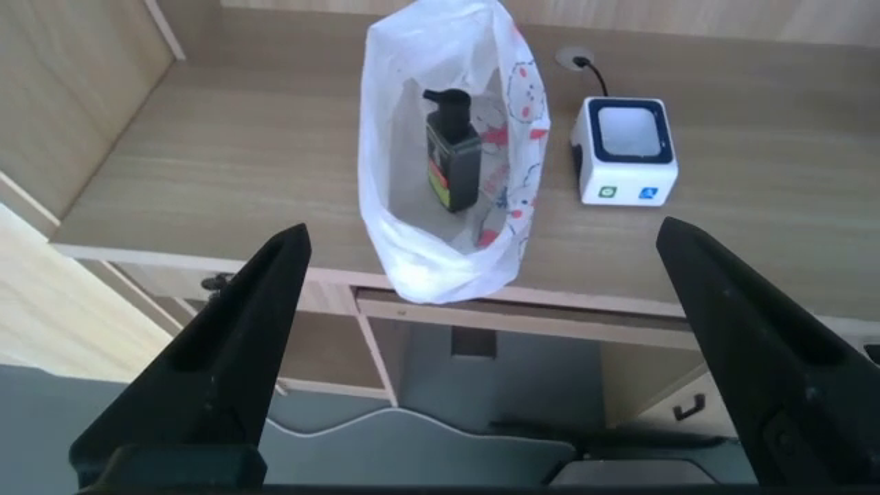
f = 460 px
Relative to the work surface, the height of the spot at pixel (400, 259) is six centimetres.
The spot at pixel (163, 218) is zero centimetres above the work surface.
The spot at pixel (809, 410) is thirty-four centimetres above the work surface.
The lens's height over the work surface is forty-one centimetres.
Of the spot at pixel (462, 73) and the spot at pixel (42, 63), the spot at pixel (462, 73) is lower.
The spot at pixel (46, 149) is six centimetres above the work surface.
